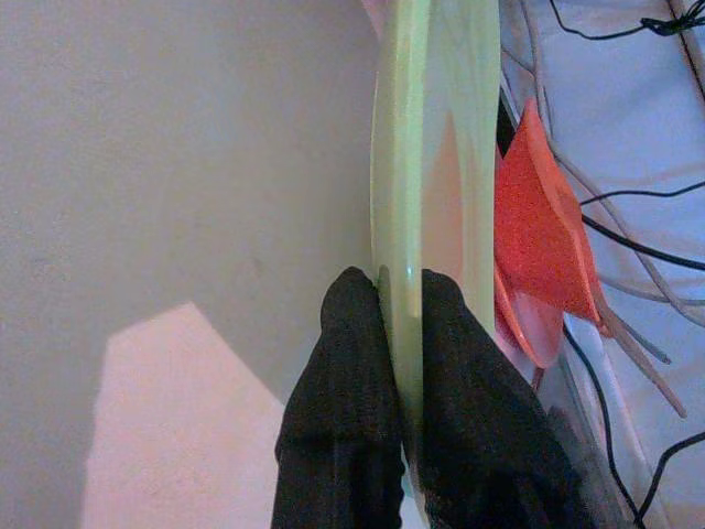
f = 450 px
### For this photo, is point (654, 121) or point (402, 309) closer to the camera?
The nearer one is point (402, 309).

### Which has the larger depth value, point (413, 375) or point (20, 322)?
Point (20, 322) is more distant.

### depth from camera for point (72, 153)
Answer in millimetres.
Roughly 113 millimeters.

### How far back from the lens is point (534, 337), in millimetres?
Estimated at 353 millimeters.

